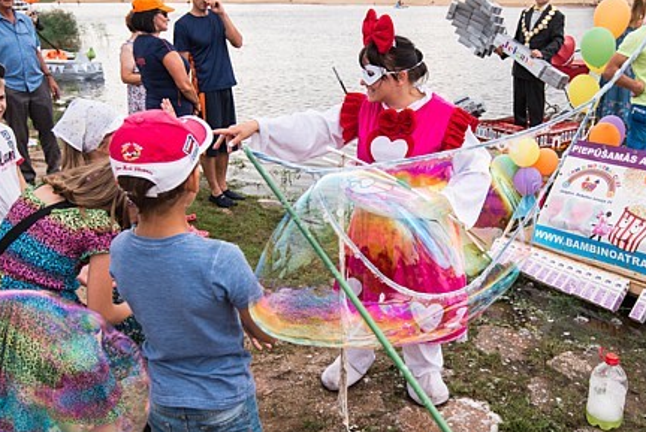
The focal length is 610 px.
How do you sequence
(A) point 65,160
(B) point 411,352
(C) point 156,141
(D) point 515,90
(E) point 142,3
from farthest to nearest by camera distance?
(D) point 515,90
(E) point 142,3
(B) point 411,352
(A) point 65,160
(C) point 156,141

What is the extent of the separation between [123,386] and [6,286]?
2.04 ft

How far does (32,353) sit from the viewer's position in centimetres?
239

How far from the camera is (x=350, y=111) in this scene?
3.39 m

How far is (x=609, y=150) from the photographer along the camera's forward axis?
5.07 metres

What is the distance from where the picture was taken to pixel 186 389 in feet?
6.81

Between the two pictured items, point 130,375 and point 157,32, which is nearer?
point 130,375

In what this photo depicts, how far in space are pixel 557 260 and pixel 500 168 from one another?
2.26 meters

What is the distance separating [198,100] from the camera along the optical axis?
21.8 feet

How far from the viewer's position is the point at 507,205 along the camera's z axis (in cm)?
299

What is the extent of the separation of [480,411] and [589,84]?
3738 mm

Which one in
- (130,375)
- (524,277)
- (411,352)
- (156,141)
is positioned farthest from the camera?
(524,277)

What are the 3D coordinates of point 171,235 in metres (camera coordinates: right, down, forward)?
(-0.47, 0.06, 2.00)

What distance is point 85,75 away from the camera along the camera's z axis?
59.1 feet

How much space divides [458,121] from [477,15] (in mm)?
5393

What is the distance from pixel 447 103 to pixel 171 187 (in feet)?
5.60

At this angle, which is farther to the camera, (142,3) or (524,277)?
(142,3)

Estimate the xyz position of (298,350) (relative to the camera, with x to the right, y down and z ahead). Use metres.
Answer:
(-0.16, 0.94, 4.28)

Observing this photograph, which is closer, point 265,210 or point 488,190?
point 488,190

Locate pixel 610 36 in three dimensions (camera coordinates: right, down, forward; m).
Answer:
(2.74, -1.71, 5.50)

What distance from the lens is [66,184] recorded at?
8.14 ft

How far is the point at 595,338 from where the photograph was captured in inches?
169

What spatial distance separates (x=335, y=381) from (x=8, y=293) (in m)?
1.99
